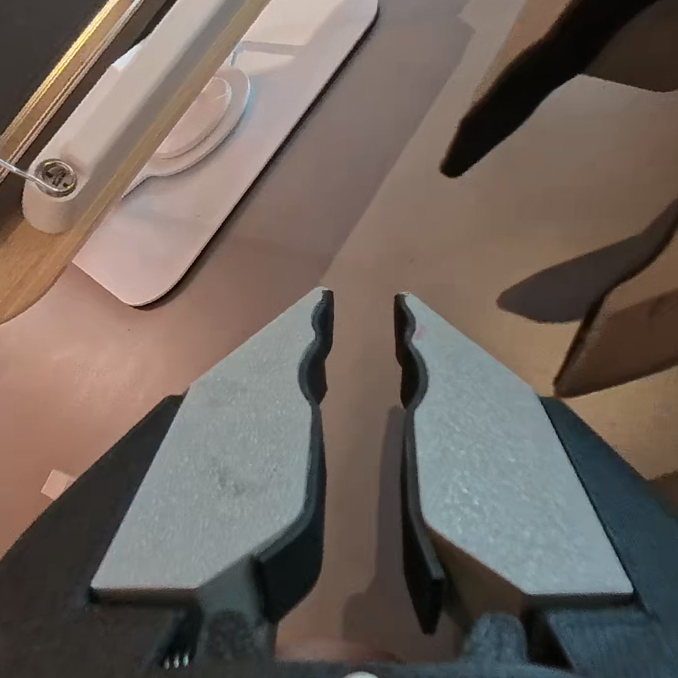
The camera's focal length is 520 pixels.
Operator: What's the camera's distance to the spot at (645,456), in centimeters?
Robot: Roughly 13.4 cm from the viewpoint.
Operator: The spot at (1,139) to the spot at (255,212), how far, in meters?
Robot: I'd say 0.115 m.
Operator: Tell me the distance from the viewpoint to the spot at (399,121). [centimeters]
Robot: Its depth is about 24.4 cm.
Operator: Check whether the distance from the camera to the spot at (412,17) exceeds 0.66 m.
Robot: no
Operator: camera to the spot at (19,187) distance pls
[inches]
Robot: It's roughly 7.0 in from the lens.
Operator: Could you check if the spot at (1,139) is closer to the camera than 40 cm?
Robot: yes
